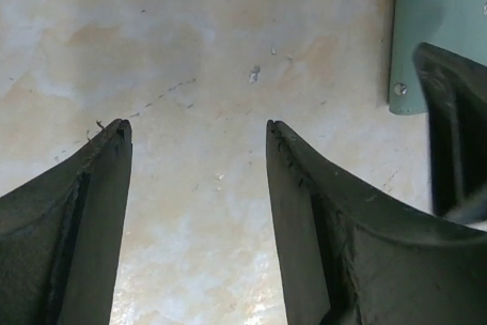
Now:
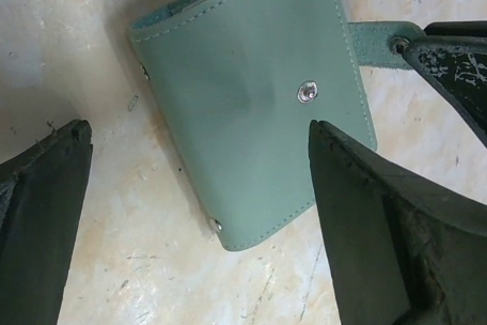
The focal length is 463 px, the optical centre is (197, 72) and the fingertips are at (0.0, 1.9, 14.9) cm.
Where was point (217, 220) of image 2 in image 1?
[402, 84]
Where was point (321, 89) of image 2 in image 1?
out of view
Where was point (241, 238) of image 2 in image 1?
[409, 105]
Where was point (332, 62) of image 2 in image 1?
out of view
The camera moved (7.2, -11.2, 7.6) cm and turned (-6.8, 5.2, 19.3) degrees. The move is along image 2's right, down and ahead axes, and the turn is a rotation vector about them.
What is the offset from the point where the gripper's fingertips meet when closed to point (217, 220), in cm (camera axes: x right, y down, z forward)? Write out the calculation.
In image 1: (402, 84)
Lens distortion: small
Without the rotation = (402, 84) rotated by (6.8, -5.2, -19.3) degrees = (340, -30)
Shift in y = -30 - 220 = -250 px
Pixels from centre = -30 - 72 = -102 px
Depth = (focal length × move down - pixels from centre × move ahead) / shift = (463 × (-11.2) - (-102) × 7.6) / (-250) = (-5185.6 - (-775.2)) / (-250) = -4410.4 / (-250) = 17.6 cm
Right of the camera = (x - centre x) × depth / focal length = (217 - 197) × 17.6 / 463 = 0.8 cm
Down from the camera = (y - centre y) × depth / focal length = (220 - 72) × 17.6 / 463 = 5.6 cm
Offset = (right, down, depth) - fingertips = (0.8, 5.6, 17.6) - (0.0, 1.9, 14.9) = (0.8, 3.7, 2.7) cm
Between the fingers? no
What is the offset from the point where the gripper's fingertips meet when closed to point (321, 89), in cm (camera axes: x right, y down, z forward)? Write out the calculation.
In image 1: out of view, so can't triangulate
Depth by eye ≈ 17.7 cm
Right of the camera = (x - centre x) × depth / focal length = (321 - 197) × 17.7 / 463 = 4.7 cm
Down from the camera = (y - centre y) × depth / focal length = (89 - 72) × 17.7 / 463 = 0.6 cm
Offset = (right, down, depth) - fingertips = (4.7, 0.6, 17.7) - (0.0, 1.9, 14.9) = (4.7, -1.3, 2.8) cm
Between the fingers? no
